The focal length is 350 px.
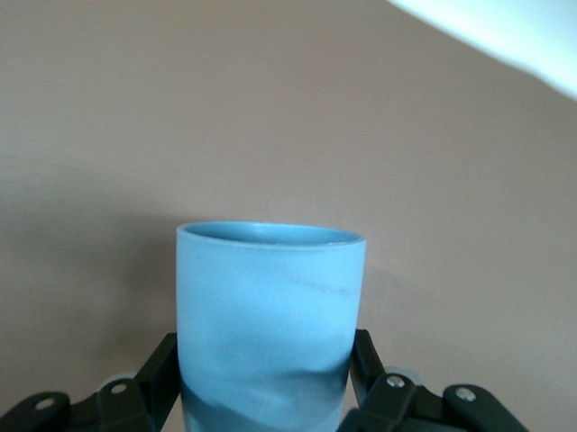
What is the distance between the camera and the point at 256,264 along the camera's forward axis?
105mm

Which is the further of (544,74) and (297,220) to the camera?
(544,74)

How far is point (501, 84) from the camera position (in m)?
0.286

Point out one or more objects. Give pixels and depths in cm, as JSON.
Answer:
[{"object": "cup", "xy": [271, 298], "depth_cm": 10.7}]

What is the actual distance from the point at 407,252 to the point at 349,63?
15.0 centimetres

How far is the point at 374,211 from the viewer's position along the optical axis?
256 millimetres

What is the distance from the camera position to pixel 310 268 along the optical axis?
4.28 inches

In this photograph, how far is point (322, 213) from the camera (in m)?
0.250

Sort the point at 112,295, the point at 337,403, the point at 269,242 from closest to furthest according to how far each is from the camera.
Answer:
the point at 337,403, the point at 269,242, the point at 112,295

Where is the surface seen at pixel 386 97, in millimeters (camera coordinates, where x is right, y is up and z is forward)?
(74, 92, 267)

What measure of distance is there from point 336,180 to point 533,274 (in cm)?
17.5

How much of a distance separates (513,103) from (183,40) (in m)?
0.266

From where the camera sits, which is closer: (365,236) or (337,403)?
(337,403)

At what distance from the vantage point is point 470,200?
0.271 metres

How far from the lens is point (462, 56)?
28.3 cm

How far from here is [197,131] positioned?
0.790ft

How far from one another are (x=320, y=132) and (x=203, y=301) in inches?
6.90

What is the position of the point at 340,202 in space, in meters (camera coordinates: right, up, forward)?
(0.036, 0.010, 0.253)
